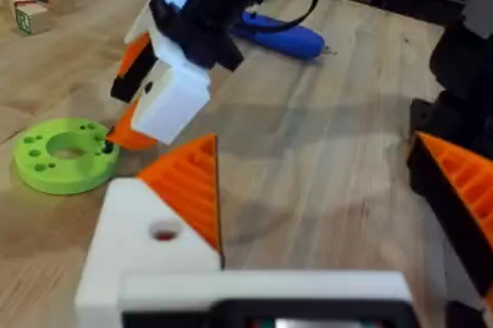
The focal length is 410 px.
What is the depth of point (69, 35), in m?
0.571
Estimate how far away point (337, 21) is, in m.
0.786
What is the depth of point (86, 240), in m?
0.319
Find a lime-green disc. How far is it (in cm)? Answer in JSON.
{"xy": [66, 158], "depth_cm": 38.1}
